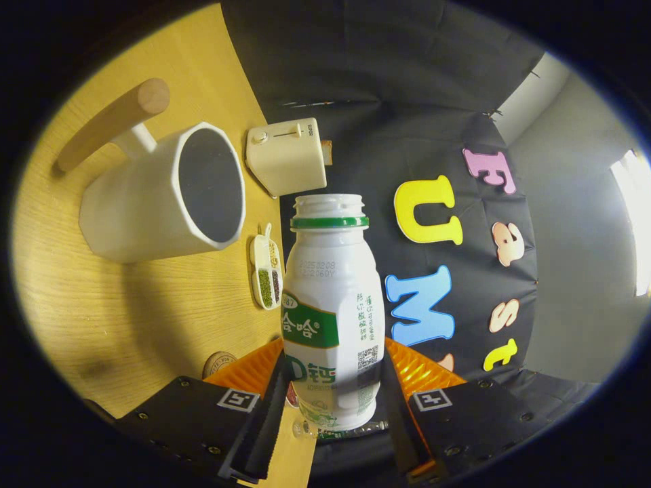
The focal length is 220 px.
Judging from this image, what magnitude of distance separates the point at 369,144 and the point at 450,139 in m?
0.469

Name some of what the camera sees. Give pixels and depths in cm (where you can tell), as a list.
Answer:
- cream toaster (287,156): 42.2 cm
- wooden table (102,318)
- round coaster (219,362)
- small divided dish (266,271): 45.5 cm
- white cup (161,200): 7.7 cm

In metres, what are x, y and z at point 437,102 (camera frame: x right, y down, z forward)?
(0.581, -0.891, 0.848)

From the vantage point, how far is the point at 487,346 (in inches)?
30.02

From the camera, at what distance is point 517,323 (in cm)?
77.8

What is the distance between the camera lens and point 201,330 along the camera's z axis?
21.8 centimetres

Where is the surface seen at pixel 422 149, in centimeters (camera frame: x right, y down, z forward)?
(44.6, -51.8, 89.0)

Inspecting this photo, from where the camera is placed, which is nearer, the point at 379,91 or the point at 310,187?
the point at 310,187

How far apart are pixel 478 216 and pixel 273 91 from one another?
113.9 centimetres

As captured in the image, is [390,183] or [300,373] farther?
[390,183]

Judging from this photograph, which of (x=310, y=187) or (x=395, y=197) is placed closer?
(x=310, y=187)

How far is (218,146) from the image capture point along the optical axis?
12.0 centimetres

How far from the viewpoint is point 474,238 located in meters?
0.835

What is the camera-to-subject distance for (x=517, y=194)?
2.859 feet

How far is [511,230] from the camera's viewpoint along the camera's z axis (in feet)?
2.767

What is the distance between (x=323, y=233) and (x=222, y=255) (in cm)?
27.6

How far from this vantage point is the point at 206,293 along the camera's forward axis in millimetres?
254

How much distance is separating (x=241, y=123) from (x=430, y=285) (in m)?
0.891
